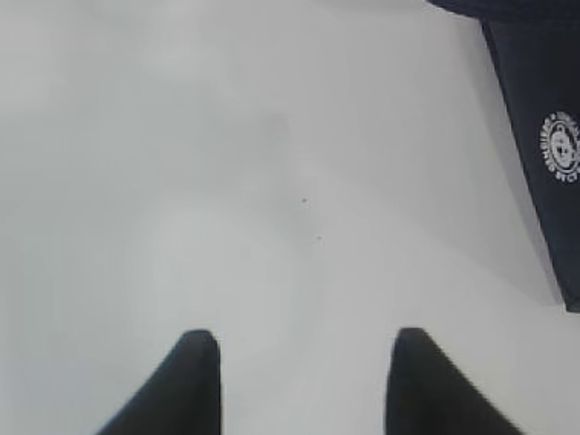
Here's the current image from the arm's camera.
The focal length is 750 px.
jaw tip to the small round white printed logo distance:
27.8 cm
